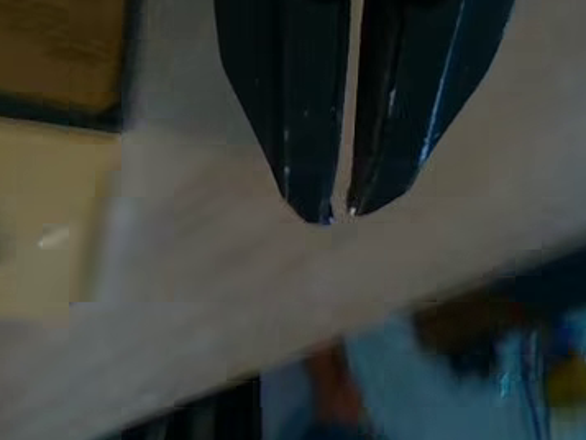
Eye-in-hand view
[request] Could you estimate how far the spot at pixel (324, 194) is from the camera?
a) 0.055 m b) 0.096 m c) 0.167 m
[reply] b
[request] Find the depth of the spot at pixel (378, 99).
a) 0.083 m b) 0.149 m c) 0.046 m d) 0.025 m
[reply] a
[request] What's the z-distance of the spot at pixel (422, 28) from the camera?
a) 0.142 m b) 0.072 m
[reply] b
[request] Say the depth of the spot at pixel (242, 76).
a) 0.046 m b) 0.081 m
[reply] b
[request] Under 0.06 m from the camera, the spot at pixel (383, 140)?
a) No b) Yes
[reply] a
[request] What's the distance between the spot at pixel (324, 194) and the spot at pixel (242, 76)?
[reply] 0.023 m
